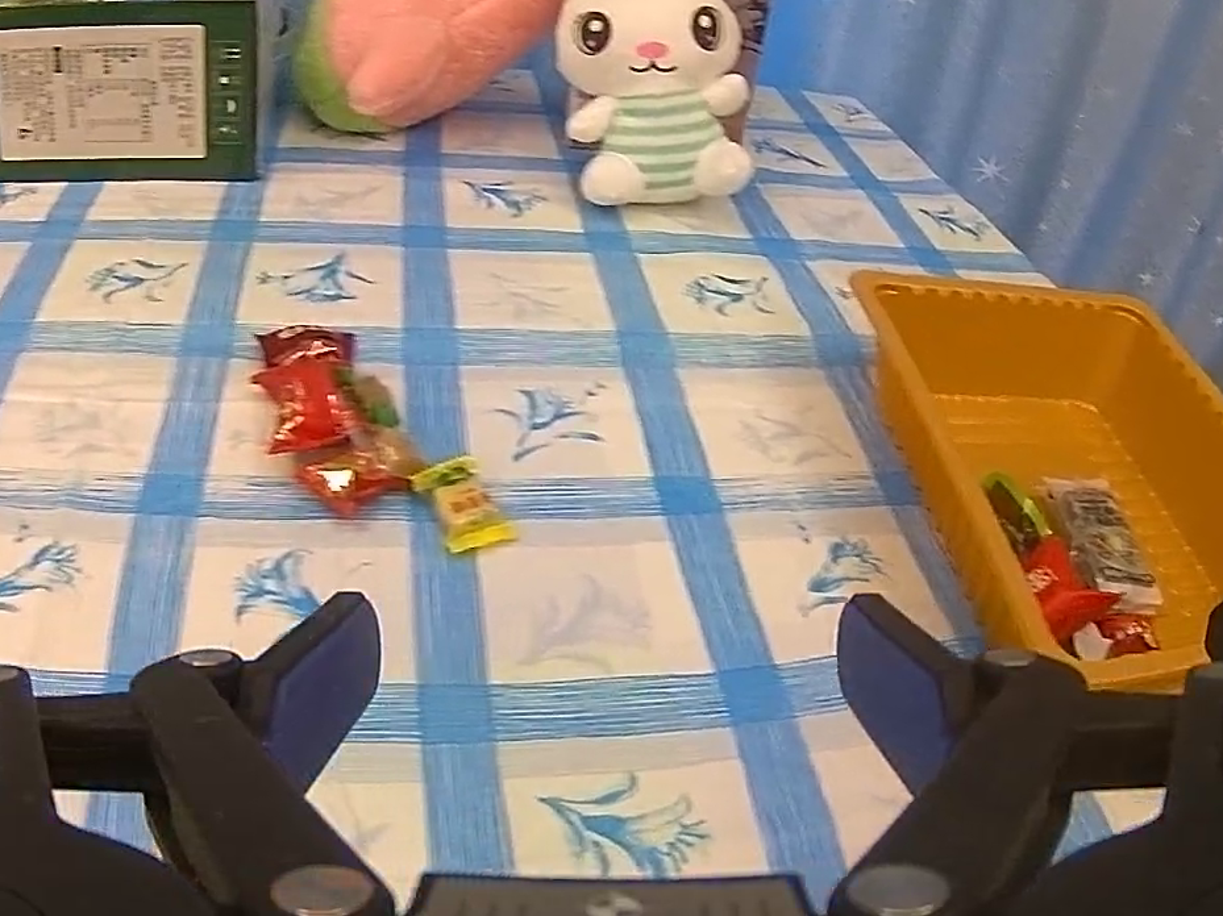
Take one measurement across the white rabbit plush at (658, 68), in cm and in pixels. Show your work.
Actual size ≈ 11.6 cm
Edges: (566, 77), (735, 61)
Size in the image = √((735 - 566)² + (77 - 61)²) = 170 px
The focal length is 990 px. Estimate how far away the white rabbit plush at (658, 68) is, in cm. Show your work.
Depth = focal length × actual size / size in the image = 990 × 11.6 / 170 = 67.6 cm
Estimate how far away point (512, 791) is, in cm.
32.8
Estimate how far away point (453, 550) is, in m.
0.412
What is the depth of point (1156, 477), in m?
0.516
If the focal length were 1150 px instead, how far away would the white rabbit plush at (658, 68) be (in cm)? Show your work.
Depth = focal length × actual size / size in the image = 1150 × 11.6 / 170 = 78.5 cm
